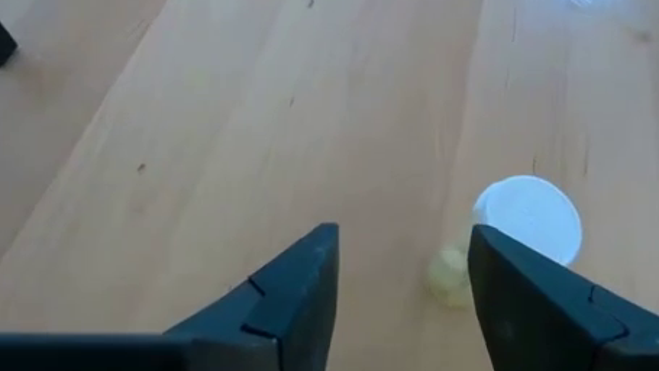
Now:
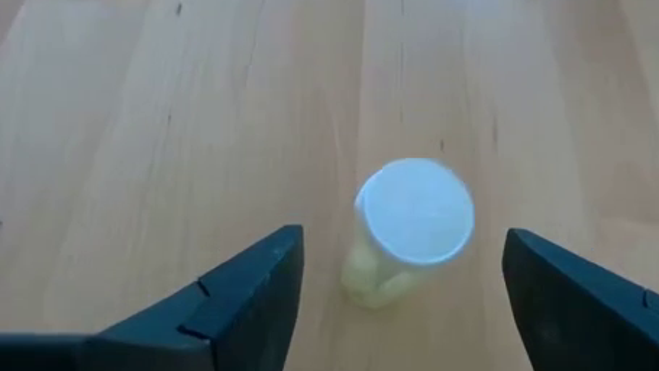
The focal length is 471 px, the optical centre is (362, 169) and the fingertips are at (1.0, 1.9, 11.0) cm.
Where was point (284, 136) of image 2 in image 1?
[389, 138]
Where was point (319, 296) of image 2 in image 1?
[405, 292]
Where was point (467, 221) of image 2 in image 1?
[575, 242]
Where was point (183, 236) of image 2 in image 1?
[290, 213]
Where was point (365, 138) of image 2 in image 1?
[464, 151]
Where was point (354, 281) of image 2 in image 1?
[439, 280]
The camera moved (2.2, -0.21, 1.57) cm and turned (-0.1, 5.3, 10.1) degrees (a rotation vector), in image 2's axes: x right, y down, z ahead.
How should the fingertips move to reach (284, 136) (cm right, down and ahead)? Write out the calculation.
Same point in image 1: (389, 138)
Lens distortion: small
With the camera's turn undone = (389, 138) rotated by (0.1, -5.3, -10.1) degrees = (340, 137)
Parallax in x = 340 − 284 = 56 px
Pixels from centre = 340 − 362 = -22 px
Depth = (focal length × move right − pixels from centre × move ahead) / parallax = (471 × 2.2 − (-22) × 1.57) / 56 = (1036.2 − (-34.54)) / 56 = 1070.74 / 56 = 19.1 cm
Right of the camera = (x − centre x) × depth / focal length = (284 − 362) × 19.1 / 471 = -3.2 cm
Down from the camera = (y − centre y) × depth / focal length = (136 − 169) × 19.1 / 471 = -1.3 cm
Offset = (right, down, depth) − fingertips = (-3.2, -1.3, 19.1) − (1.0, 1.9, 11.0) = (-4.2, -3.2, 8.1) cm
Between the fingers? no
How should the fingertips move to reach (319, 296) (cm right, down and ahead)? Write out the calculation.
Same point in image 1: (405, 292)
Lens distortion: small
With the camera's turn undone = (405, 292) rotated by (0.1, -5.3, -10.1) degrees = (382, 285)
Parallax in x = 382 − 319 = 63 px
Pixels from centre = 382 − 362 = 20 px
Depth = (focal length × move right − pixels from centre × move ahead) / parallax = (471 × 2.2 − 20 × 1.57) / 63 = (1036.2 − 31.4) / 63 = 1004.8 / 63 = 15.9 cm
Right of the camera = (x − centre x) × depth / focal length = (319 − 362) × 15.9 / 471 = -1.5 cm
Down from the camera = (y − centre y) × depth / focal length = (296 − 169) × 15.9 / 471 = 4.3 cm
Offset = (right, down, depth) − fingertips = (-1.5, 4.3, 15.9) − (1.0, 1.9, 11.0) = (-2.5, 2.4, 4.9) cm
Between the fingers? no
